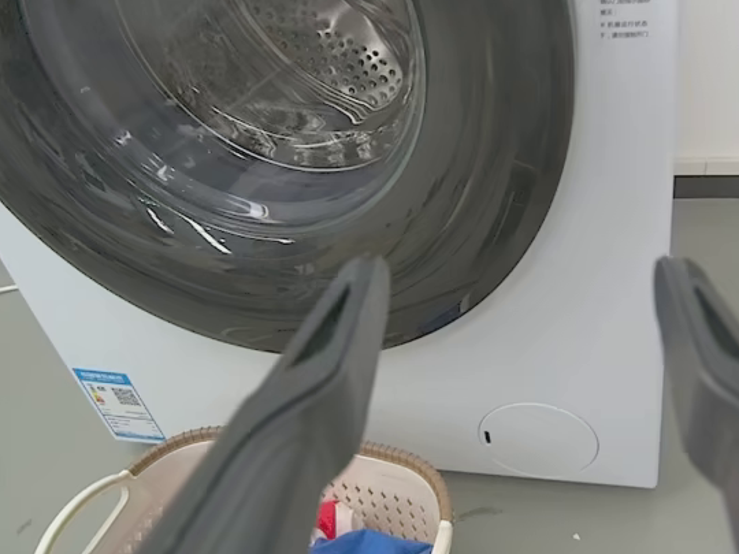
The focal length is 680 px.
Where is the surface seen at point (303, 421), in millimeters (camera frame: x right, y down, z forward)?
(-8, 17, 87)

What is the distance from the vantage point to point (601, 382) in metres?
0.56

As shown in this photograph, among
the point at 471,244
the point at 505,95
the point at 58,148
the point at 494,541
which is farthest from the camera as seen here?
the point at 494,541

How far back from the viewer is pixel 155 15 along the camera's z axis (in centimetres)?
52.9

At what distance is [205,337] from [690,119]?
2.514ft

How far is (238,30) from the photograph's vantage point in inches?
20.15

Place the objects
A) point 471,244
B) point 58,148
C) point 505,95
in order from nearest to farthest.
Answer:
point 505,95 < point 471,244 < point 58,148

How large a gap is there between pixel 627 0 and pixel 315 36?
0.22m

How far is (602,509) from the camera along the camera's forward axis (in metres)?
0.66

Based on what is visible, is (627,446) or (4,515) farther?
(4,515)

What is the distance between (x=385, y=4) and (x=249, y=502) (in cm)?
42.6

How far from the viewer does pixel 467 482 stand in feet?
2.38

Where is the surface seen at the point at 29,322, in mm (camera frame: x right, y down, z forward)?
(-511, 66, 1158)

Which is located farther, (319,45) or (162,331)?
(162,331)

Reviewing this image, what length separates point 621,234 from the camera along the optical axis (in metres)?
0.46

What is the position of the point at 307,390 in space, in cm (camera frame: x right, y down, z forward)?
(-0.8, 1.4, 8.9)

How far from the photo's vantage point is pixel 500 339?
56.6 cm

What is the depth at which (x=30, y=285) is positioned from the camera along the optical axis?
0.72m

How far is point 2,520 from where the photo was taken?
0.85 meters

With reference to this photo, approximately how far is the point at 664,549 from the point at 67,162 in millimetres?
616

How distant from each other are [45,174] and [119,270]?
0.09 metres

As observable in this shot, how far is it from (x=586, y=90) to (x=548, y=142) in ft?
0.18

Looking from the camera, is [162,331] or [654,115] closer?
[654,115]
